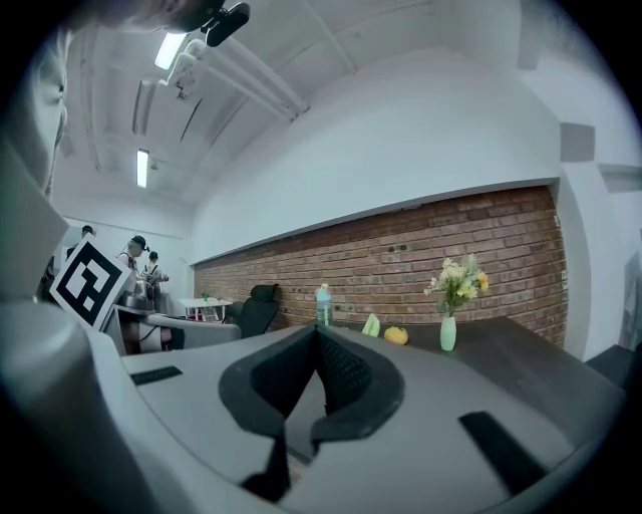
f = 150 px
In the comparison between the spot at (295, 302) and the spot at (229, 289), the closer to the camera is the spot at (295, 302).
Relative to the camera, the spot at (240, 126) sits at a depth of 1.64 metres.
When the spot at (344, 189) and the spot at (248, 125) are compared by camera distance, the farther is the spot at (248, 125).
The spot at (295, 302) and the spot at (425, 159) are 1.35 metres apart.
